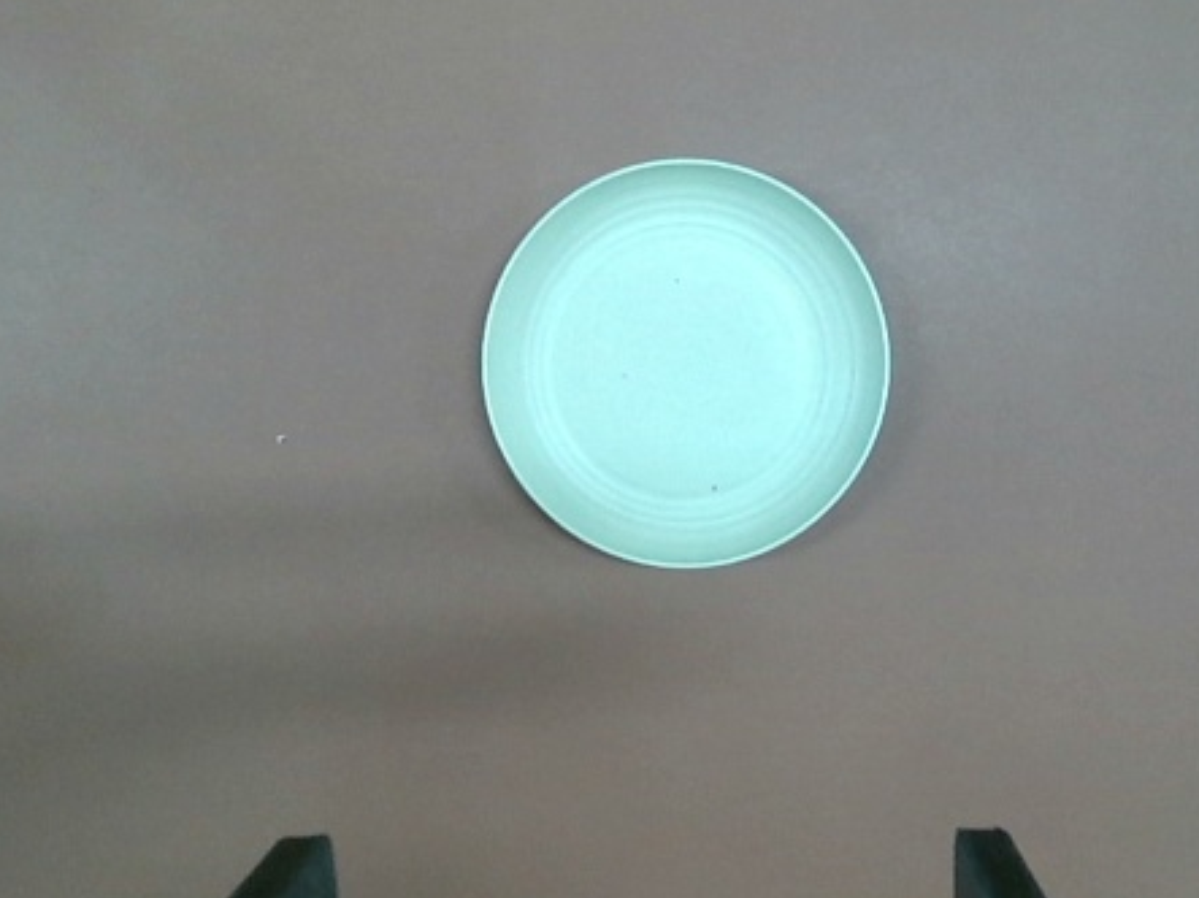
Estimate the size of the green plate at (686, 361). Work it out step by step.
Physical size ≈ 22.7 cm
Edges: (686, 160), (686, 569)
Apparent size = 569 − 160 = 409 px
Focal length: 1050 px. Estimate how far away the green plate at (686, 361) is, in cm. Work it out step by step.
Distance = focal length × physical size ÷ apparent size = 1050 × 22.7 ÷ 409 = 58.3 cm
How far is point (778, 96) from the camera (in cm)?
58.6
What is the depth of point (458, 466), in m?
0.61
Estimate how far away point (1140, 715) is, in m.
0.63
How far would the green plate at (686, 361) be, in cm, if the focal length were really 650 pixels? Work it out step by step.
Distance = focal length × physical size ÷ apparent size = 650 × 22.7 ÷ 409 = 36.1 cm
